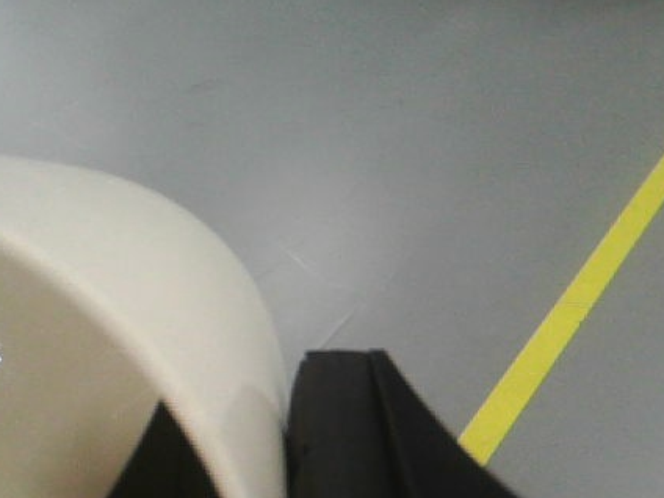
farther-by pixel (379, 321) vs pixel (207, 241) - 4.1 feet
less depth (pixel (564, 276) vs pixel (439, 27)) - pixel (564, 276)
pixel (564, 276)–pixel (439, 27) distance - 3.1 feet
